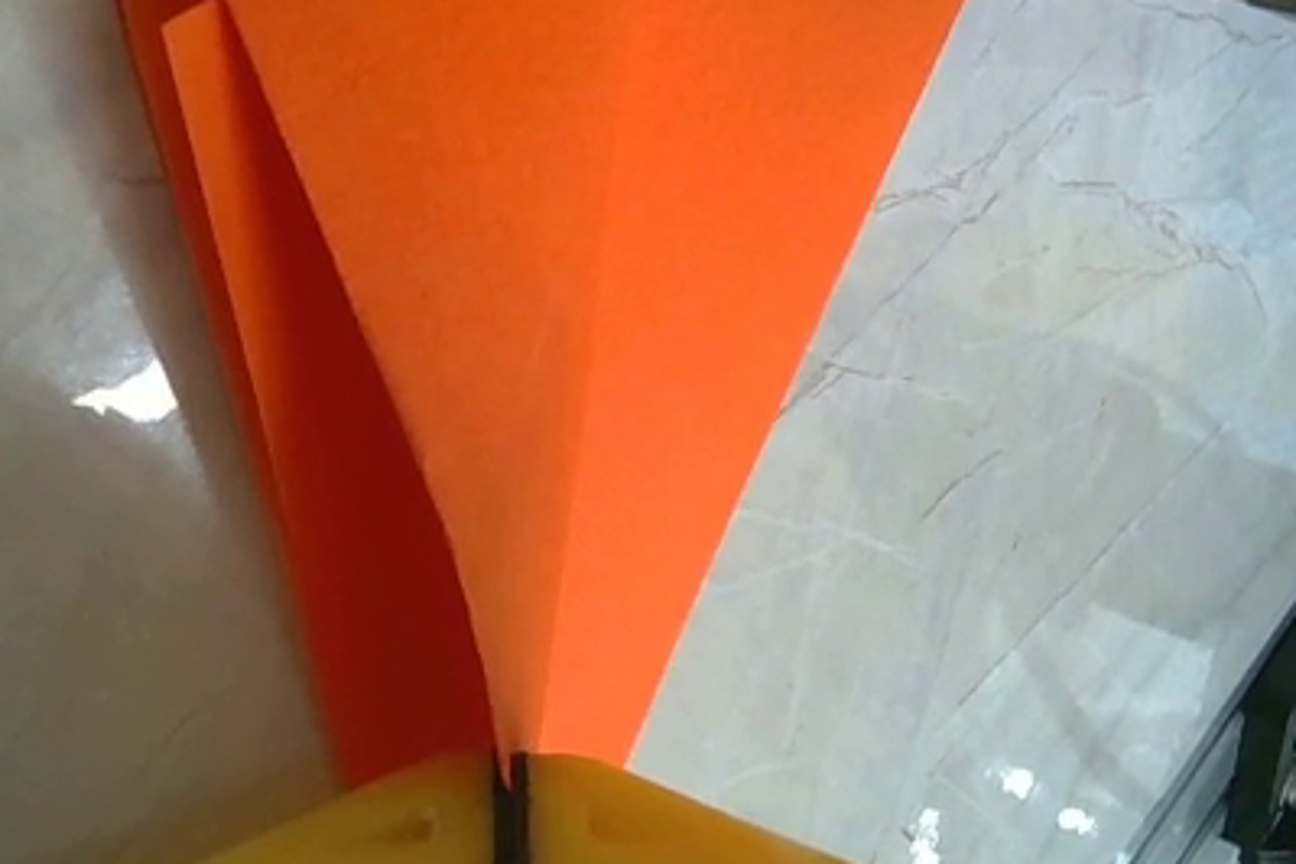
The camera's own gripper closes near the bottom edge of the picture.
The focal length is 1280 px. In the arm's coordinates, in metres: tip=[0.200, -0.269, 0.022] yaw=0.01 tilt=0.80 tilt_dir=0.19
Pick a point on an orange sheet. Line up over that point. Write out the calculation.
Orange sheet: pixel (531, 73)
Going straight down, the gripper lands at: (435, 777)
Offset right in the picture ≈ 0.008 m
Offset up in the picture ≈ 0.053 m
Picture right, in the arm's axes = (cos(yaw), sin(yaw)) = (cos(0.01), sin(0.01)) = (1.000, 0.010)
Picture up, in the arm's axes = (-sin(yaw), cos(yaw)) = (-0.010, 1.000)
Move = offset right · picture right + offset up · picture up = 0.008 · (1.000, 0.010) + 0.053 · (-0.010, 1.000) = (0.007, 0.053) m
New position = tip + move = (0.200, -0.269) + (0.007, 0.053) = (0.207, -0.216) m
Distance to move = √(0.007² + 0.053²) = 0.053 m
Lined up before moving (within 0.02 m)? 0.053 ≥ 0.02, so no
